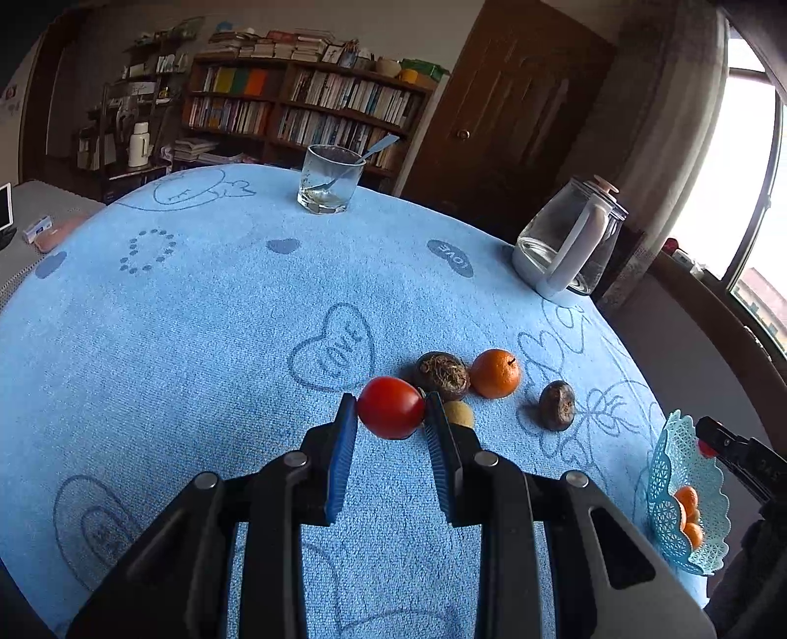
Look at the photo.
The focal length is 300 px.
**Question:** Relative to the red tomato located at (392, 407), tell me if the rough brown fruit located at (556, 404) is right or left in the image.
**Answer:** right

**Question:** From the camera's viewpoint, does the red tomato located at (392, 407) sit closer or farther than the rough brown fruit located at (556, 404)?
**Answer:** closer

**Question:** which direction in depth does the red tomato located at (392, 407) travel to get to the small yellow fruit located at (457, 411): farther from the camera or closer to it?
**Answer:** farther

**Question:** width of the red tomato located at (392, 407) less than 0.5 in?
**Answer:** no

